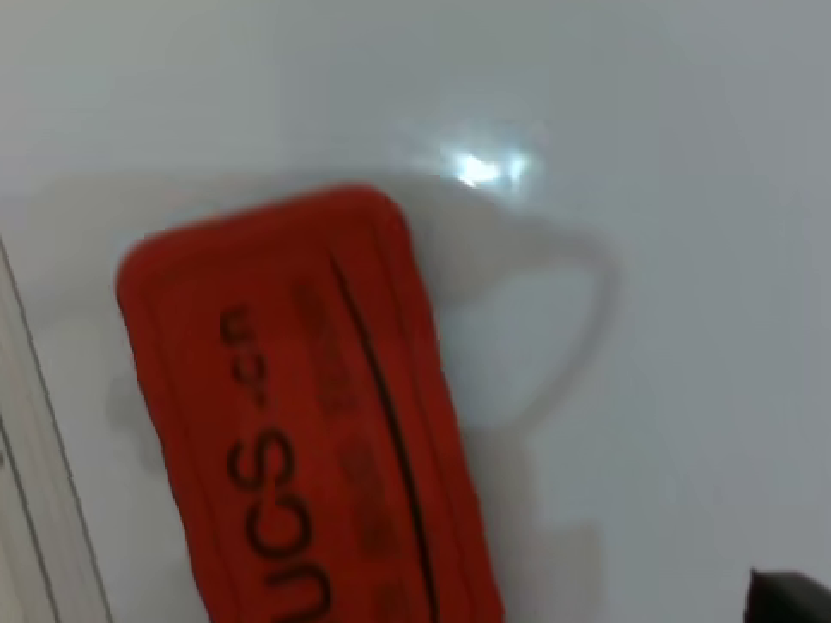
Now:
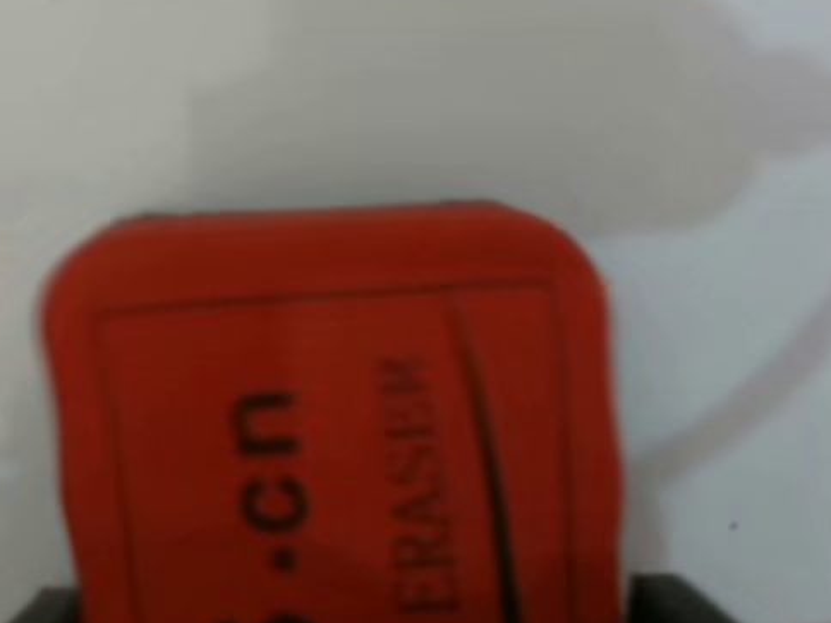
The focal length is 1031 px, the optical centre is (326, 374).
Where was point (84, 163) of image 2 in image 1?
[135, 205]
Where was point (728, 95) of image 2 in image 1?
[481, 103]
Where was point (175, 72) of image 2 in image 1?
[176, 147]
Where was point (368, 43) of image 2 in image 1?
[276, 112]
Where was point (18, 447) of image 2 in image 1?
[124, 371]
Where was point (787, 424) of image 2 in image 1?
[561, 283]
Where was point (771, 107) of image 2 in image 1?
[507, 105]
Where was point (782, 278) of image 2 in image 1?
[537, 199]
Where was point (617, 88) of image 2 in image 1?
[418, 111]
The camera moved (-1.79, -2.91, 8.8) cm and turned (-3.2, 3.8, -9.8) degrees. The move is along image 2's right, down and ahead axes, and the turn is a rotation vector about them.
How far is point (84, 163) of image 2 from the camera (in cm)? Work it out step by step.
Match in image 1: (135, 205)
Lens distortion: small
Corrected for the turn = (135, 205) rotated by (3.2, -3.8, 9.8) degrees = (99, 106)
Shift in y = 106 - 163 = -57 px
Pixels from centre = 106 - 374 = -268 px
Depth = (focal length * move down - pixels from centre * move ahead) / shift = (1031 * (-2.91) - (-268) * 8.8) / (-57) = (-3000.21 - (-2358.4)) / (-57) = -641.81 / (-57) = 11.3 cm
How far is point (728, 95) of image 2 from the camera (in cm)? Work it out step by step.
Match in image 1: (481, 103)
Lens distortion: small
Corrected for the turn = (481, 103) rotated by (3.2, -3.8, 9.8) degrees = (463, 68)
Shift in x = 463 - 728 = -265 px
Pixels from centre = 463 - 326 = 137 px
Depth = (focal length * move right - pixels from centre * move ahead) / shift = (1031 * (-1.79) - 137 * 8.8) / (-265) = (-1845.49 - 1205.6) / (-265) = -3051.09 / (-265) = 11.5 cm
